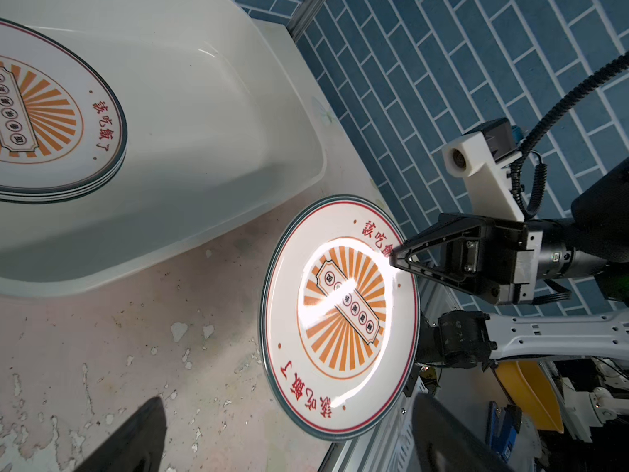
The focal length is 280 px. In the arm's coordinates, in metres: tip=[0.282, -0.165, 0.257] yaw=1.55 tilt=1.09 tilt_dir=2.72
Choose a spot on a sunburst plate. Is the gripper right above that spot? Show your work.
Sunburst plate: at (340, 318)
Going straight down, the gripper lands at: (126, 409)
Offset right in the image ≈ 0.109 m
Offset up in the image ≈ 0.059 m
Image right, in the arm's axes = (cos(yaw), sin(yaw)) = (cos(1.55), sin(1.55)) = (0.021, 1.000)
Image up, in the arm's axes = (-sin(yaw), cos(yaw)) = (-1.000, 0.021)
Move = offset right × image right + offset up × image up = 0.109 × (0.021, 1.000) + 0.059 × (-1.000, 0.021) = (-0.057, 0.110) m
Target = tip + move = (0.282, -0.165) + (-0.057, 0.110) = (0.225, -0.055) m
Length of the move = √((-0.057)² + 0.110²) = 0.124 m
Lined up (within 0.02 m)? 0.124 ≥ 0.02, so no
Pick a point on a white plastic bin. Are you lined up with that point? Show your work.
White plastic bin: at (201, 146)
Going straight down, the gripper lands at: (126, 409)
Offset right in the image ≈ 0.021 m
Offset up in the image ≈ 0.323 m
Image right, in the arm's axes = (cos(yaw), sin(yaw)) = (cos(1.55), sin(1.55)) = (0.021, 1.000)
Image up, in the arm's axes = (-sin(yaw), cos(yaw)) = (-1.000, 0.021)
Move = offset right × image right + offset up × image up = 0.021 × (0.021, 1.000) + 0.323 × (-1.000, 0.021) = (-0.323, 0.028) m
Target = tip + move = (0.282, -0.165) + (-0.323, 0.028) = (-0.041, -0.137) m
Length of the move = √((-0.323)² + 0.028²) = 0.324 m
Lined up (within 0.02 m)? 0.324 ≥ 0.02, so no
